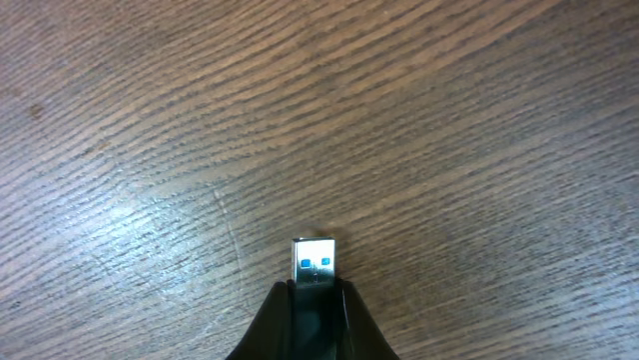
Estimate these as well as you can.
> What's the actual width across the silver USB plug at [314, 249] (mm)? Number only.
12
